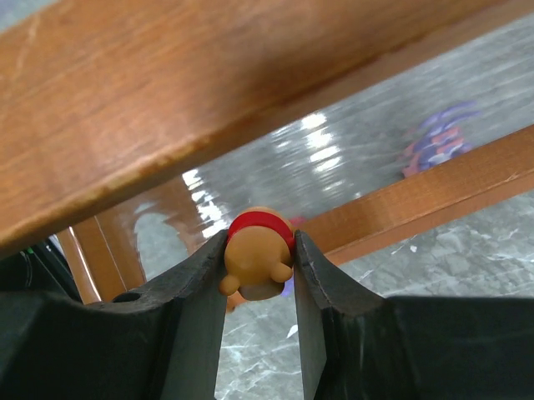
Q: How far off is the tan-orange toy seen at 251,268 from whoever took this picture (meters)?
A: 0.119 m or so.
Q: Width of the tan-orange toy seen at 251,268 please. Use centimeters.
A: I'd say 2.6 cm.
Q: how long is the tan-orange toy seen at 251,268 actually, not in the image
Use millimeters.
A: Around 38 mm, longest side.
